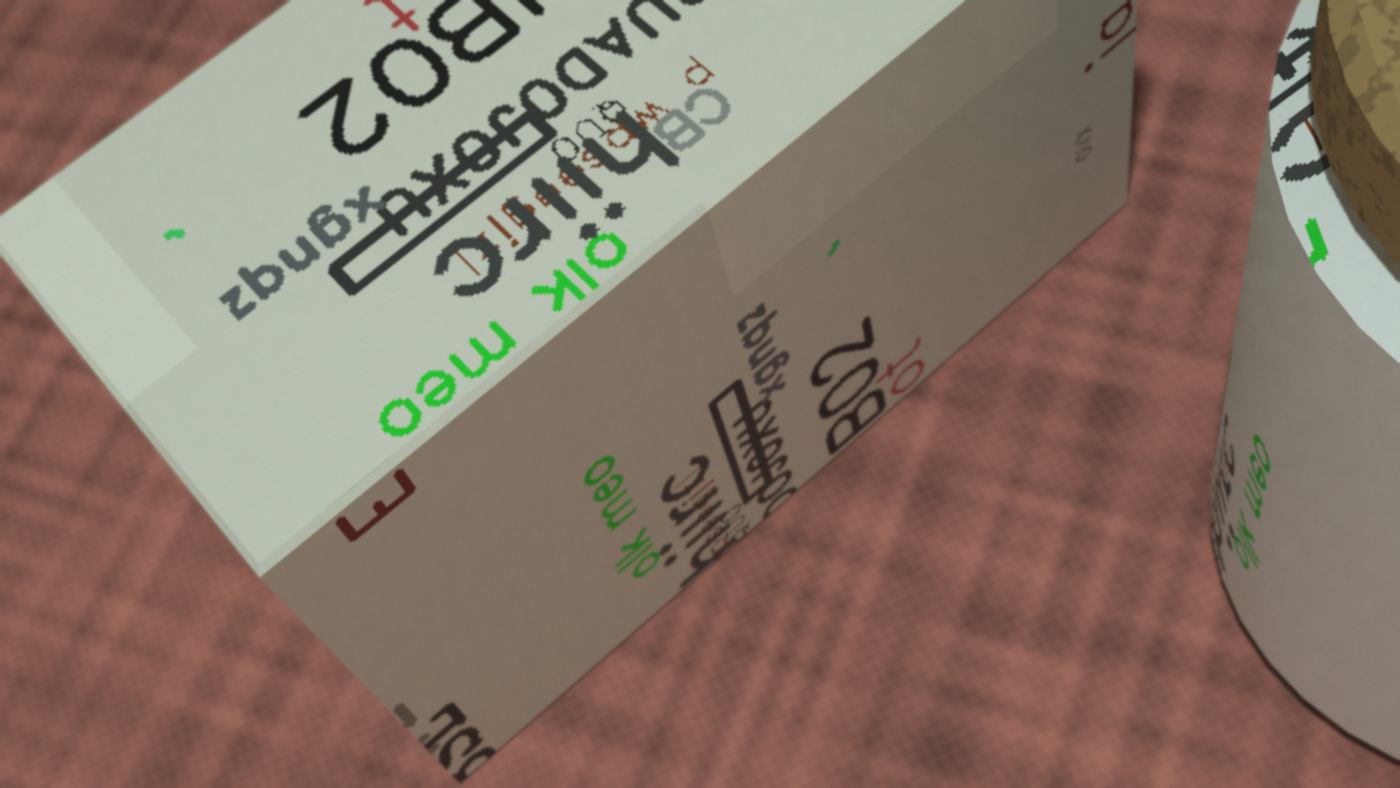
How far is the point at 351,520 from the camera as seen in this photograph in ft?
0.610

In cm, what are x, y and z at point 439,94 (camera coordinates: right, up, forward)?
(-2.9, 3.4, 20.7)

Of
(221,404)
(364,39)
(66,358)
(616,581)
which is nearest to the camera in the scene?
(221,404)

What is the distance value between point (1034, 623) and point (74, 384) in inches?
5.96

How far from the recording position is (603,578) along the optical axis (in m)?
0.231

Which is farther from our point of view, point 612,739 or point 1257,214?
point 612,739

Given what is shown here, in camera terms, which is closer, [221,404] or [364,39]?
[221,404]

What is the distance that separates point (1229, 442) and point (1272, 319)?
0.037 meters

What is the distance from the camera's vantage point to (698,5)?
0.677ft

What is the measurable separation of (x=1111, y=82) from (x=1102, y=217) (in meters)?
0.030

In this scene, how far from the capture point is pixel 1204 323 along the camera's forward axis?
0.256m

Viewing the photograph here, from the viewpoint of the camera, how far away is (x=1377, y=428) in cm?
16.4

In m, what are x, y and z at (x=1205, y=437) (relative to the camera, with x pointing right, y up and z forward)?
(0.068, -0.006, 0.248)

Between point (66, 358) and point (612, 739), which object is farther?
point (66, 358)

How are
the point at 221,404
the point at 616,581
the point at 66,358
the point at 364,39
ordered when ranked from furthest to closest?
the point at 66,358 > the point at 616,581 > the point at 364,39 > the point at 221,404

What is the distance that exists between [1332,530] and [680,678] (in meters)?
0.092

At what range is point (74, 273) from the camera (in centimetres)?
20.3

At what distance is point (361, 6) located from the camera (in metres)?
0.215

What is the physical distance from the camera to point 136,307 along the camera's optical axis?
200 mm

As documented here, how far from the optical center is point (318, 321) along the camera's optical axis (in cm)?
19.4

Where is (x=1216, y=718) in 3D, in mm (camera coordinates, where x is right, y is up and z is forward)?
(65, -41, 229)

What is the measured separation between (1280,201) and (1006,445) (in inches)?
3.62
